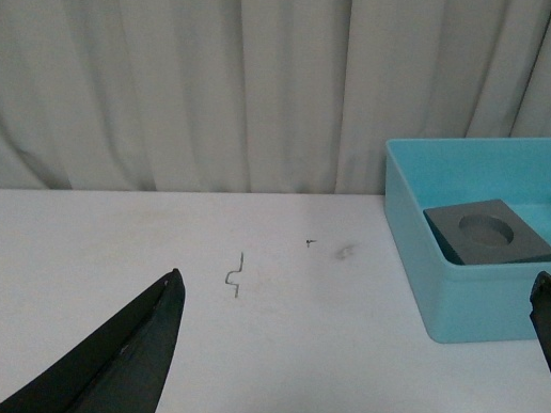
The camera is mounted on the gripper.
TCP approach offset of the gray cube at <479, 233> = 266 millimetres.
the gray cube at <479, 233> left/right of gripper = Right.
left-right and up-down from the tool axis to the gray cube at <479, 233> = 161 millimetres to the right / 183 millimetres down.
